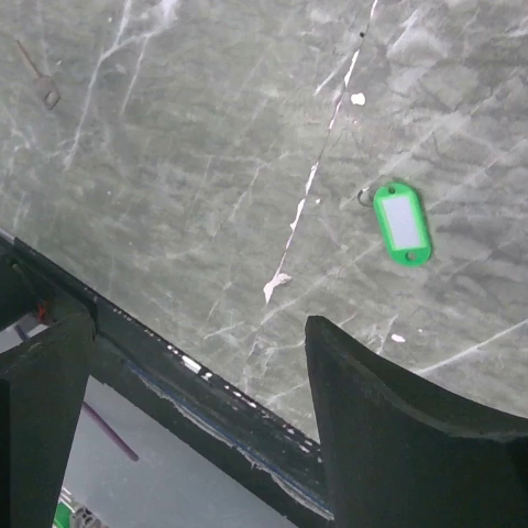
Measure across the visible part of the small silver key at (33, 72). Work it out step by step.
True size ≈ 4.5 cm
Endpoints: (20, 54), (56, 104)
Size in pixels = √((56 - 20)² + (104 - 54)²) = 62 px
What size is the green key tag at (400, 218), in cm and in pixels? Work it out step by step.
True size ≈ 4.7 cm
Endpoints: (390, 184), (416, 265)
Size in pixels = √((416 - 390)² + (265 - 184)²) = 85 px
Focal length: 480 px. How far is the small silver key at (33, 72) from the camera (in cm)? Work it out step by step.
Distance = focal length · true size / size in pixels = 480 · 4.5 / 62 = 34.8 cm
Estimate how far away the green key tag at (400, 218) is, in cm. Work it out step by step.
Distance = focal length · true size / size in pixels = 480 · 4.7 / 85 = 26.5 cm
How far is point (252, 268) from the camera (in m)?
0.33
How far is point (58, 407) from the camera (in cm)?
11.7
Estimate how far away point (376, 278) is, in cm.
27.7
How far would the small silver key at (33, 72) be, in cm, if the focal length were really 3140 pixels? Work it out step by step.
Distance = focal length · true size / size in pixels = 3140 · 4.5 / 62 = 227.9 cm
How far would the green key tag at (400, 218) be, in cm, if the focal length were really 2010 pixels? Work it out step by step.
Distance = focal length · true size / size in pixels = 2010 · 4.7 / 85 = 111.1 cm
